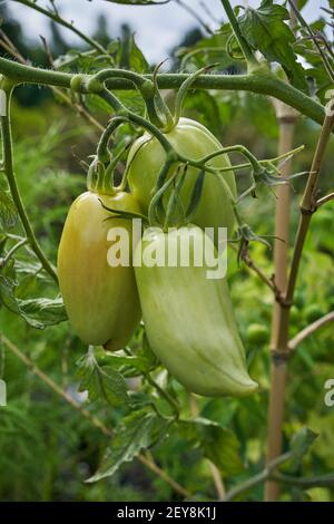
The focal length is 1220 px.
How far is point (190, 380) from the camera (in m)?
0.575
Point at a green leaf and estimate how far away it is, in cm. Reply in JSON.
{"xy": [129, 440], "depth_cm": 82.1}
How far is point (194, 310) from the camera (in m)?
0.578
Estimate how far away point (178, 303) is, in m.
0.579
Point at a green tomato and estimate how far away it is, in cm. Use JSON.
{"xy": [189, 318], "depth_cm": 57.6}
